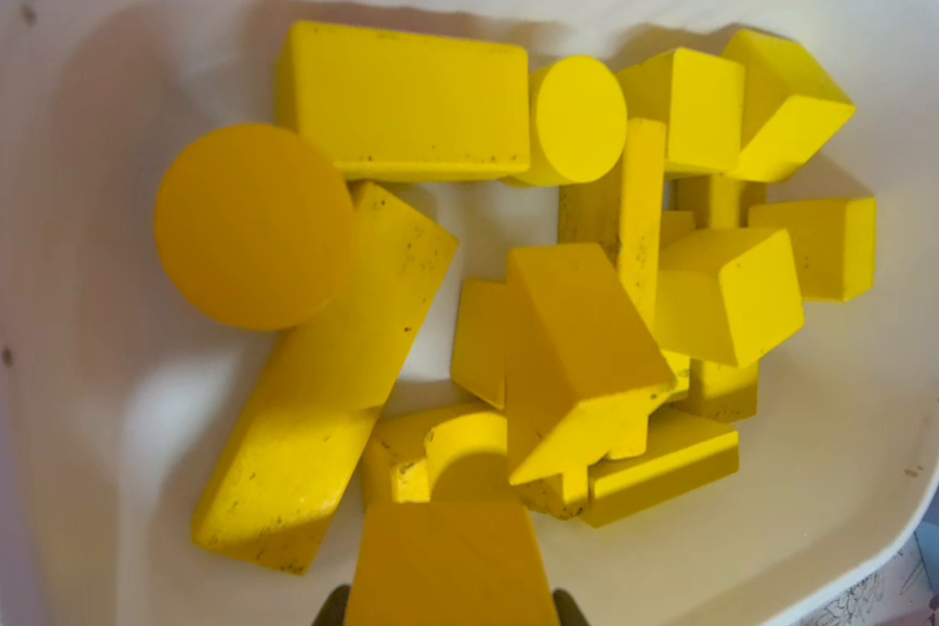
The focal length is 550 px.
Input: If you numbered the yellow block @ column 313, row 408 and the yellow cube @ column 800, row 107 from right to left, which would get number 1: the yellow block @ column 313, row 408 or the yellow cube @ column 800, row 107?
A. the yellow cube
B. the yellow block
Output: A
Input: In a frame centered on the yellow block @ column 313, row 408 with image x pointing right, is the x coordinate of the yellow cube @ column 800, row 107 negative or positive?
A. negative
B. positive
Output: B
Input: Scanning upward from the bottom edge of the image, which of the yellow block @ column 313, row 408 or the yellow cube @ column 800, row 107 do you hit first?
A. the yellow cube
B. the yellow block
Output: B
